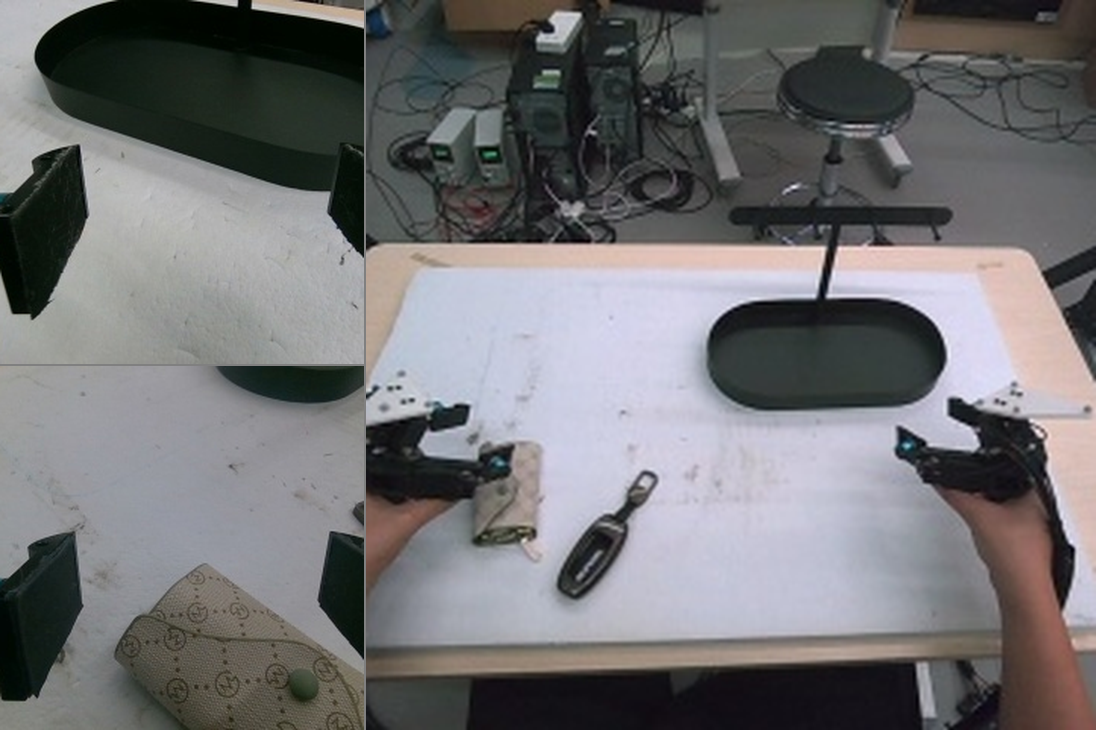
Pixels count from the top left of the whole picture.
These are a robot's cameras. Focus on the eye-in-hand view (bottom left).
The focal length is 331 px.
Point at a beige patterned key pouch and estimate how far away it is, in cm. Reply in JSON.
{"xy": [259, 668], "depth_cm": 11.9}
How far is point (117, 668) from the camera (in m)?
0.145
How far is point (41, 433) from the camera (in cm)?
25.0
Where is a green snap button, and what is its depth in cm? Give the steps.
Location: (304, 685)
Opposite edges: (302, 668), (302, 700)
Size in pixels = 700 - 668 = 32 px
True size ≈ 1.0 cm
Depth = focal length × true size / size in pixels = 331 × 1.0 / 32 = 10.3 cm
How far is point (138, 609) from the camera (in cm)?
16.4
